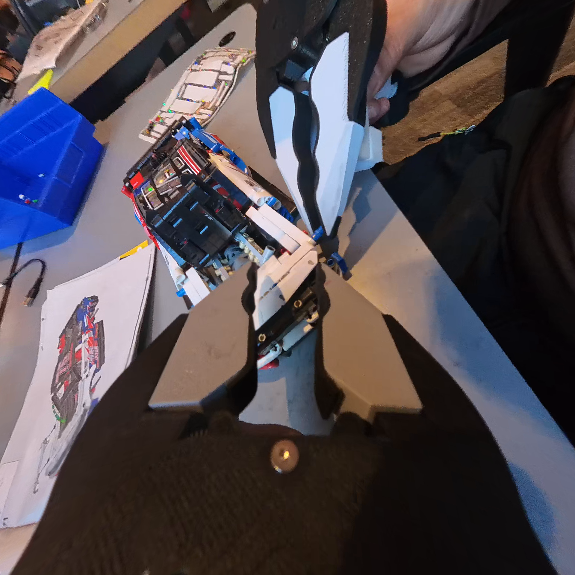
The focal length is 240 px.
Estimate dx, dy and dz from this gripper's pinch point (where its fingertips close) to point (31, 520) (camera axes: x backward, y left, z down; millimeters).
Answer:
(-53, 218, 214)

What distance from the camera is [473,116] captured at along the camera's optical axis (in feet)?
3.009

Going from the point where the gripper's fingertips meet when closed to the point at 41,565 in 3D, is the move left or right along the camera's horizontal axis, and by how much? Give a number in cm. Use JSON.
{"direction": "left", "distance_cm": 4.0}

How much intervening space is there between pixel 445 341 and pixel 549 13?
30.4 cm

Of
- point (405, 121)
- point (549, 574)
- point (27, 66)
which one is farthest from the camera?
point (405, 121)

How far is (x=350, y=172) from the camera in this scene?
0.145m

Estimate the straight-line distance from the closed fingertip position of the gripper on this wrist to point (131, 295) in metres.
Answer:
0.221

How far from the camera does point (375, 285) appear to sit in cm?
17.8

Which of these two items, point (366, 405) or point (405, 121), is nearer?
point (366, 405)

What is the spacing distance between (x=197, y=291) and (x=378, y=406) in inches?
6.17

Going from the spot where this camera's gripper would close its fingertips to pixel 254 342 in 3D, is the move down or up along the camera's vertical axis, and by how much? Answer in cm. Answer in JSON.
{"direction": "down", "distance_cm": 3.4}

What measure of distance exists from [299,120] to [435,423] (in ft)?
0.578

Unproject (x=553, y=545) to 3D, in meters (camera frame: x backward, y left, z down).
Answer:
(-0.107, -0.118, 0.115)

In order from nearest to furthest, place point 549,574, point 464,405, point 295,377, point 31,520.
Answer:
point 549,574 < point 464,405 < point 295,377 < point 31,520

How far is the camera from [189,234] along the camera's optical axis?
0.560 ft

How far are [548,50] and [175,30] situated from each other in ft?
1.904

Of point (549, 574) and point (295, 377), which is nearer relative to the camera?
point (549, 574)

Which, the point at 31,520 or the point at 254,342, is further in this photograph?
the point at 31,520

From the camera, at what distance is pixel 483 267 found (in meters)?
0.239

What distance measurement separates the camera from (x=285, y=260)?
16.2cm

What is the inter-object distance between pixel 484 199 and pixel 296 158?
0.670 ft

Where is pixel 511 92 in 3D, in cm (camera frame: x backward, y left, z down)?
(-31.1, -28.9, -25.2)

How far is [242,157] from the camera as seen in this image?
0.291 m

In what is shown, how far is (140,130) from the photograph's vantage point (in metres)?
0.430

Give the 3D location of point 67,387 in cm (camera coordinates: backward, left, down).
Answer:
(-26.1, 23.8, 10.8)

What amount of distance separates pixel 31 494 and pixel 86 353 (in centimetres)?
12.5

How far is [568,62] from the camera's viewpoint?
84.3 cm
